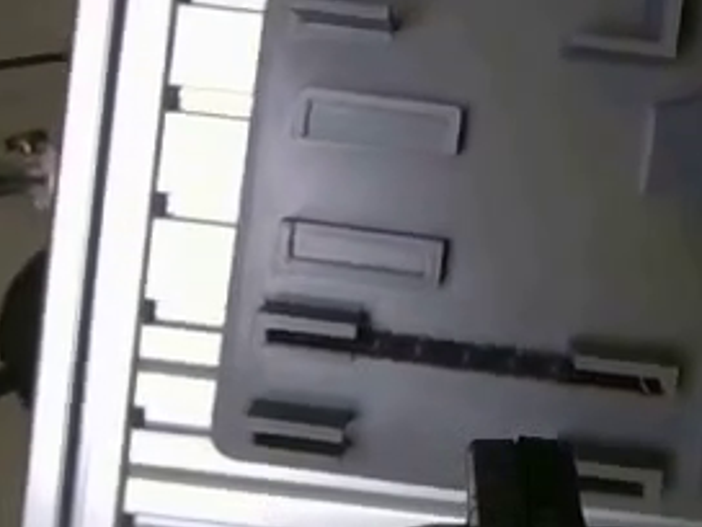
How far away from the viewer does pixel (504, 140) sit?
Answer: 359 mm.
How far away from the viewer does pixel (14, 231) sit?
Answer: 1218 mm.
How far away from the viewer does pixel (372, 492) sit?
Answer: 385 mm.
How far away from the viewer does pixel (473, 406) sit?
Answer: 371 mm.
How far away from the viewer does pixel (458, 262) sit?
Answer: 365 mm.
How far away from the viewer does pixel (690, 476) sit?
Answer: 367 mm.
